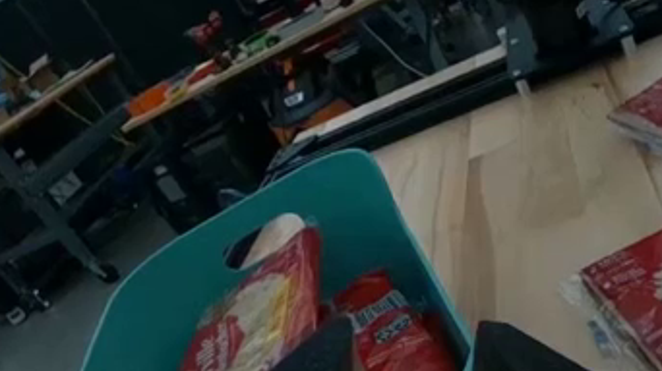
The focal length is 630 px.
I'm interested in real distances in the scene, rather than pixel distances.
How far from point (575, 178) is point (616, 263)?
0.138 meters

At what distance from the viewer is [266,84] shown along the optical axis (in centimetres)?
321.4

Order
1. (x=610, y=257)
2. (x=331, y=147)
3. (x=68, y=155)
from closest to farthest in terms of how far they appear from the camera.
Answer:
(x=610, y=257) < (x=331, y=147) < (x=68, y=155)

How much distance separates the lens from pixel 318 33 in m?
3.071

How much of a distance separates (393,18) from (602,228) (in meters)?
2.952

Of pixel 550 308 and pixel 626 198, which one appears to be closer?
pixel 550 308

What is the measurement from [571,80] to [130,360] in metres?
0.491

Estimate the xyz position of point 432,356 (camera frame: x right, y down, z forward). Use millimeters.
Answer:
(51, 86, 306)

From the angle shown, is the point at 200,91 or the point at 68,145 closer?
the point at 200,91

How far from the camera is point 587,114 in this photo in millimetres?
545

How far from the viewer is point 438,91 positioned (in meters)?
0.749

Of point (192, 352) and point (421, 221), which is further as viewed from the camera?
point (421, 221)

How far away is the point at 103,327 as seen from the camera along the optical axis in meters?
0.355

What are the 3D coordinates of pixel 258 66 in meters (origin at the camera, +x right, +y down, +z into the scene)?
(-0.344, -0.568, 3.118)

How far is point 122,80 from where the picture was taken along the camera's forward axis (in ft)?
13.577

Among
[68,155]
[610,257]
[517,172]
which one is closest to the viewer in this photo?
[610,257]

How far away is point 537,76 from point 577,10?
0.081m

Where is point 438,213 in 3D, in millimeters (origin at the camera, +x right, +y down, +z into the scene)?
(92, 24, 532)

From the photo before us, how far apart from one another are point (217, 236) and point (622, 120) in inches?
12.68

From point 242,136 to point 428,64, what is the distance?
0.977 m

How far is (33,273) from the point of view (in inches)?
147.34

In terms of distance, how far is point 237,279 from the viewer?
0.428m

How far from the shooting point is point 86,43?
13.982ft
